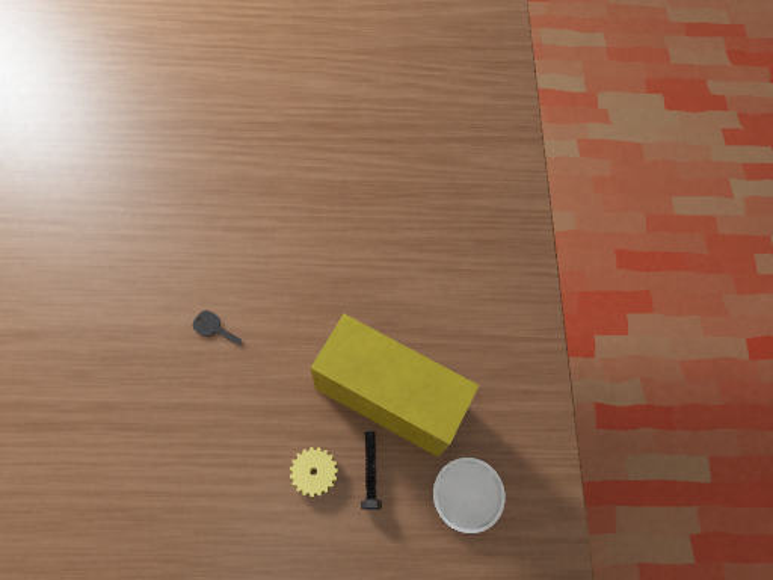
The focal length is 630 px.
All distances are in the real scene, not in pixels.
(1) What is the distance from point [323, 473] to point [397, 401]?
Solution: approx. 3.9 inches
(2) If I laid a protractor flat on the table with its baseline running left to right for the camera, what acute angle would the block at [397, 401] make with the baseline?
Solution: approx. 28°
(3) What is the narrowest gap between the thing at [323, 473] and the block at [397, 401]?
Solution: approx. 1.7 inches
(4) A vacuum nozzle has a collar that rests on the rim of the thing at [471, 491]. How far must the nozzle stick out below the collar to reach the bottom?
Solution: approx. 0.3 inches
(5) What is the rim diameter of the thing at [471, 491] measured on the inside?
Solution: approx. 2.2 inches
